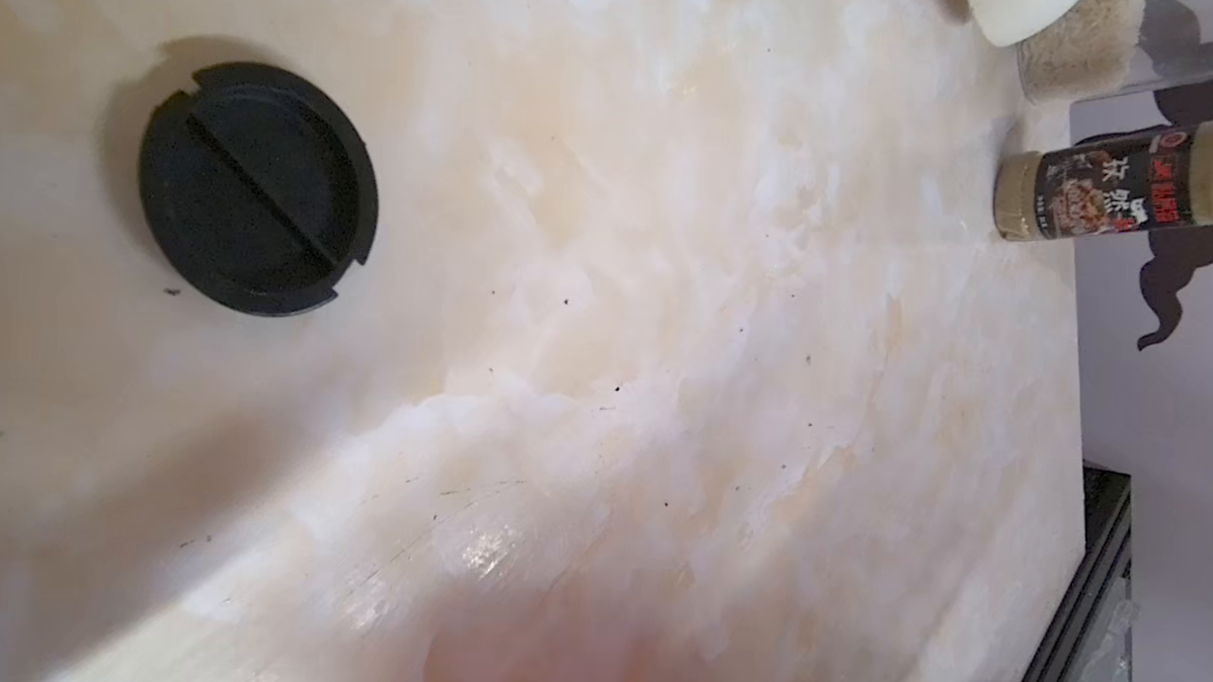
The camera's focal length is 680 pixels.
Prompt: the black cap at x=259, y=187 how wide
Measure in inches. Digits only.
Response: 1.4

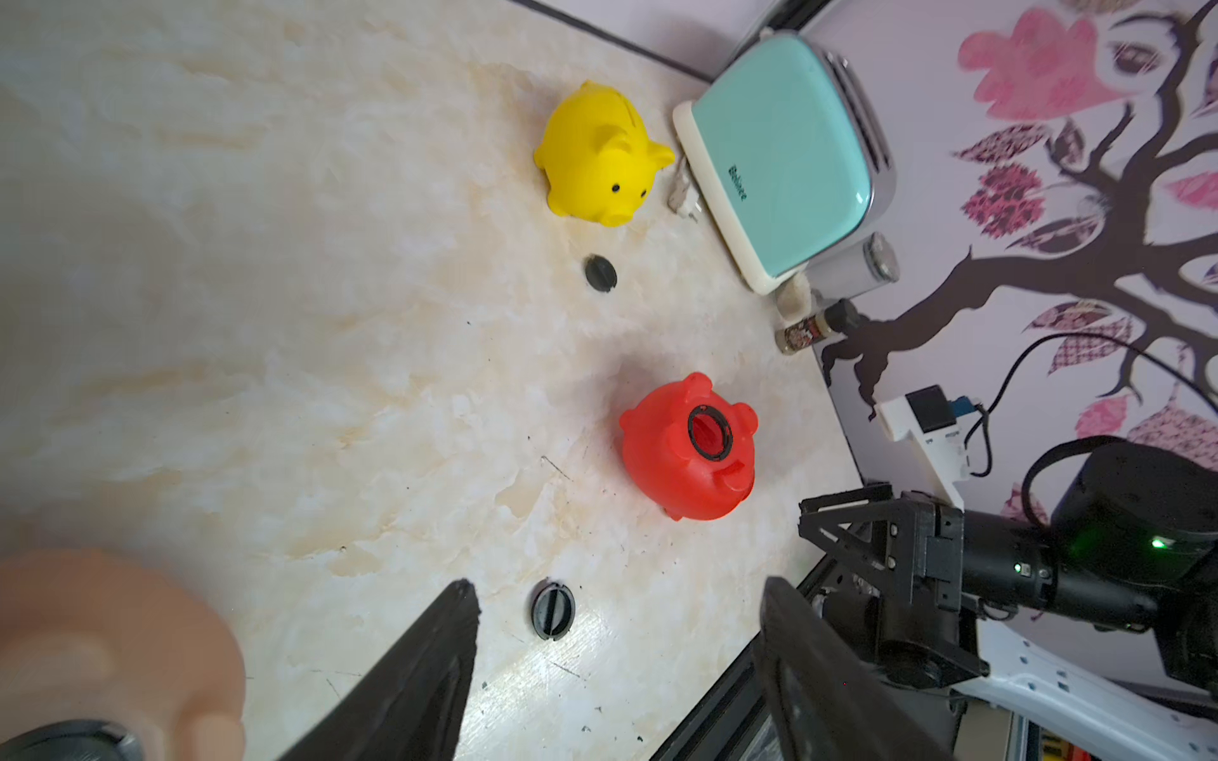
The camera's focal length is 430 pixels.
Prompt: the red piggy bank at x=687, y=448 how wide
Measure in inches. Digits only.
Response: 4.4

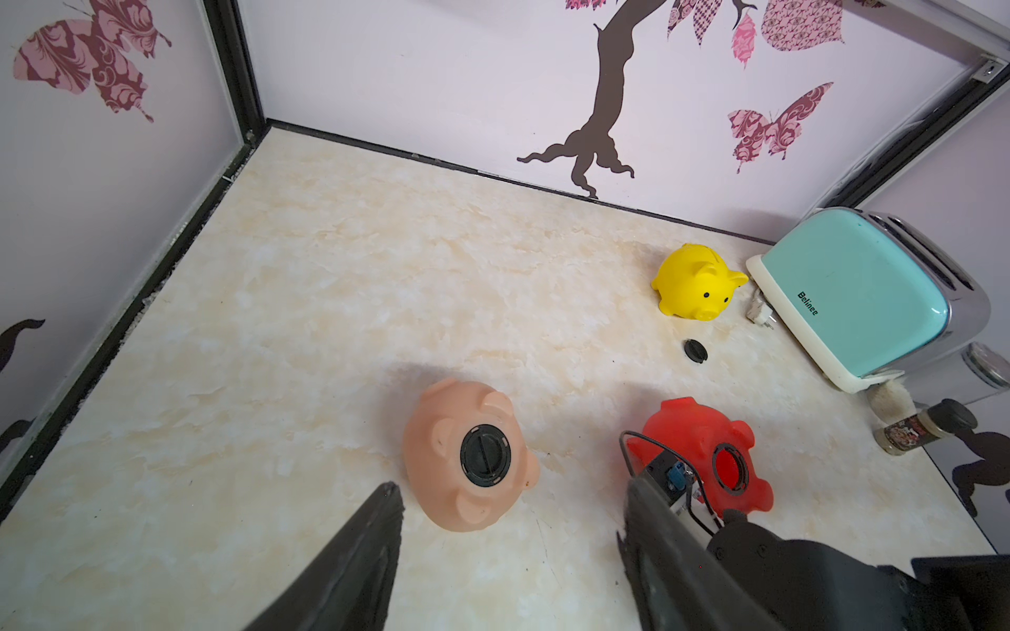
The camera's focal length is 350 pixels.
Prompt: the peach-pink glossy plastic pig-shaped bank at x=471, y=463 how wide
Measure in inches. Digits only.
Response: 3.8

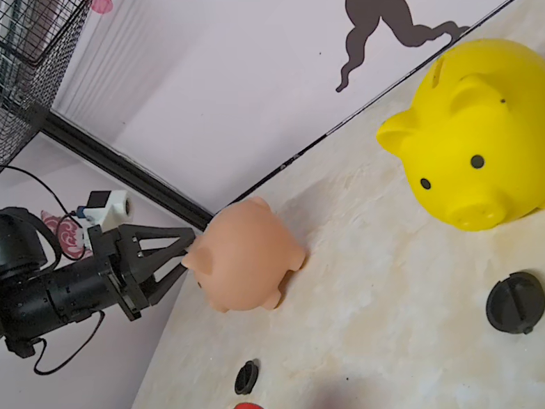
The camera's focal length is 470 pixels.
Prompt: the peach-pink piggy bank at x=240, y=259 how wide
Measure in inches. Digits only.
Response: 4.3

